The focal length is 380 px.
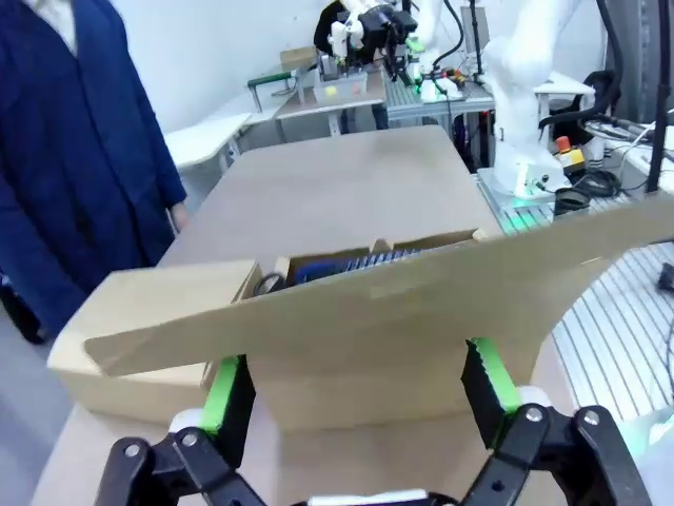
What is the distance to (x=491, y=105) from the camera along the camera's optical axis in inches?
68.97

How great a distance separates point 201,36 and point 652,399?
3.73m

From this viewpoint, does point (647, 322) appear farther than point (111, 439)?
Yes

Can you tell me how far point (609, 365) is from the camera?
46.8cm

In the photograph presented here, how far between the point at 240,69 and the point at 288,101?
171.8cm

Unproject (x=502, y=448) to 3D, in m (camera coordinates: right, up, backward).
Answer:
(0.039, -0.045, -0.077)

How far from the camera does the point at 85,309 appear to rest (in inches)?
16.10

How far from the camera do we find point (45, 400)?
1.29 meters

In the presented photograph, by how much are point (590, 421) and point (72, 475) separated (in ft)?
1.58

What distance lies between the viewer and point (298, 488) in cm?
29.5

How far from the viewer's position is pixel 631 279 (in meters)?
0.59

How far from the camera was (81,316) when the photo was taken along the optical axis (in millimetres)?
397

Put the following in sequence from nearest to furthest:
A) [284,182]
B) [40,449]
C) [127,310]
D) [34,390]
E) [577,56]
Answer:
[127,310]
[284,182]
[40,449]
[34,390]
[577,56]

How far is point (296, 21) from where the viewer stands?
3117mm

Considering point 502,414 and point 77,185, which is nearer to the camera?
point 502,414

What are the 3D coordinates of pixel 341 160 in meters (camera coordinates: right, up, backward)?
(0.012, 0.233, -0.891)

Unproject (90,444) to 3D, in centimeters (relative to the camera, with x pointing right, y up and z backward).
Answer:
(-29.1, -21.9, -34.5)

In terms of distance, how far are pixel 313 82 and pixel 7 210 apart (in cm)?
234.9

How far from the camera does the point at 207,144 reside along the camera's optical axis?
132.8cm

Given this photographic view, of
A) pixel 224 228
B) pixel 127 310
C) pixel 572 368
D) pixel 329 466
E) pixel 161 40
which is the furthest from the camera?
pixel 161 40

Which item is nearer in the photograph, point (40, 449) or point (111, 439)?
point (111, 439)

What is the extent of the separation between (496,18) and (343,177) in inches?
124.07

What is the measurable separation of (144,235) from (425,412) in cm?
63.3
